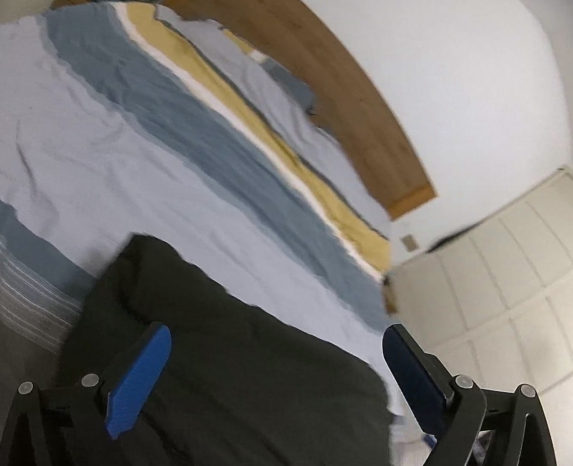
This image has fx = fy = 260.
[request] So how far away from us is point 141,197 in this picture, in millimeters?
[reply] 361 mm
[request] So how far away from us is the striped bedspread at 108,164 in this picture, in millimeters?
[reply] 330 mm
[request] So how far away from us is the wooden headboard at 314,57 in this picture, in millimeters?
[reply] 1031 mm
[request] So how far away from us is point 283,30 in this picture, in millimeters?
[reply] 952 mm
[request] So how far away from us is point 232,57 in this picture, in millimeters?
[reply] 845 mm
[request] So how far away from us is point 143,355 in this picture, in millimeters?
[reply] 77 mm
